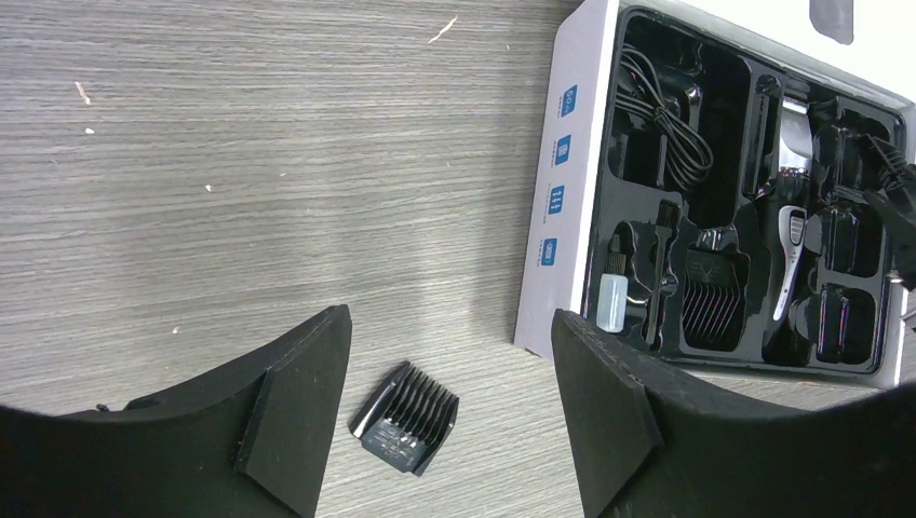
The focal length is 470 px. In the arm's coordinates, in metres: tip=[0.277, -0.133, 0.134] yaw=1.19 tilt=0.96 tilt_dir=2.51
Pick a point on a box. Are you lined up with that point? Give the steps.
Box: at (819, 70)
Where the gripper would land if lowered straight down: (378, 301)
Error right in the image ~ 0.277 m
Error up in the image ~ 0.151 m
Image right, in the arm's axes = (cos(yaw), sin(yaw)) = (cos(1.19), sin(1.19)) = (0.372, 0.928)
Image up, in the arm's axes = (-sin(yaw), cos(yaw)) = (-0.928, 0.372)
Move = error right * image right + error up * image up = 0.277 * (0.372, 0.928) + 0.151 * (-0.928, 0.372) = (-0.037, 0.313) m
Goal = tip + move = (0.277, -0.133) + (-0.037, 0.313) = (0.240, 0.180) m
Length of the move = sqrt((-0.037)**2 + 0.313**2) = 0.315 m
Lined up (within 0.02 m)? 0.315 >= 0.02, so no
